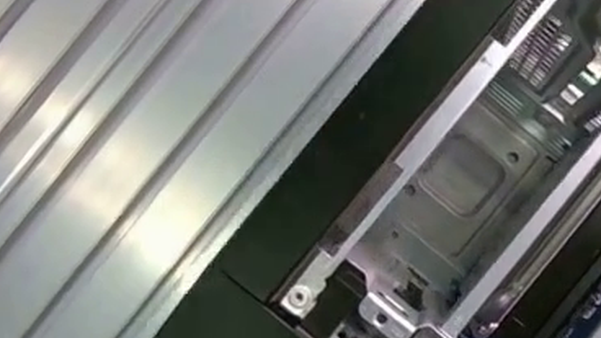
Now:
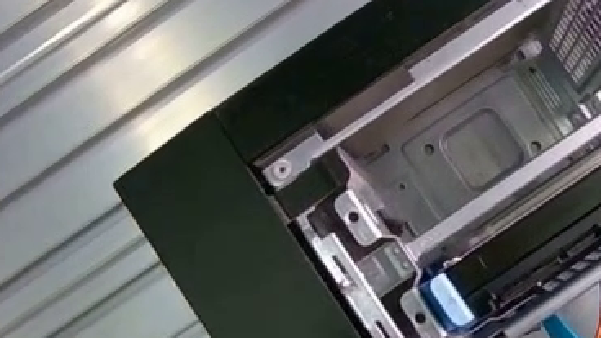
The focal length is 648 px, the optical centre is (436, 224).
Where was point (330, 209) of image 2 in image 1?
[357, 318]
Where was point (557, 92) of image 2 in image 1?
[517, 97]
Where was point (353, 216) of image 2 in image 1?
[381, 318]
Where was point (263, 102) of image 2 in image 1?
[261, 238]
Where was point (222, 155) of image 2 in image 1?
[237, 303]
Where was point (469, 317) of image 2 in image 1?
out of view
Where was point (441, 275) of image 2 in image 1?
out of view
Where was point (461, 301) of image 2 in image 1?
out of view
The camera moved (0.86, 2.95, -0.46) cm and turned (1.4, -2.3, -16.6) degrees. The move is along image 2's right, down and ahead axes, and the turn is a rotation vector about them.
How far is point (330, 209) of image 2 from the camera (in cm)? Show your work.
In image 1: (357, 318)
Lens distortion: small
With the camera's turn undone = (357, 318) rotated by (-1.4, 2.3, 16.6) degrees = (357, 311)
Disparity in y = 311 - 209 = 102 px
Pixels from centre = 311 - 224 = 87 px
Depth = (focal length · move down - pixels from centre · move ahead) / disparity = (648 · 2.95 - 87 · (-0.46)) / 102 = (1911.6 - (-40.02)) / 102 = 1951.62 / 102 = 19.1 cm
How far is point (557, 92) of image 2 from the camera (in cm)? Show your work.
In image 1: (517, 97)
Lens distortion: small
With the camera's turn undone = (517, 97) rotated by (-1.4, 2.3, 16.6) degrees = (574, 145)
Disparity in y = 145 - 92 = 53 px
Pixels from centre = 145 - 224 = -79 px
Depth = (focal length · move down - pixels from centre · move ahead) / disparity = (648 · 2.95 - (-79) · (-0.46)) / 53 = (1911.6 - 36.34) / 53 = 1875.26 / 53 = 35.4 cm
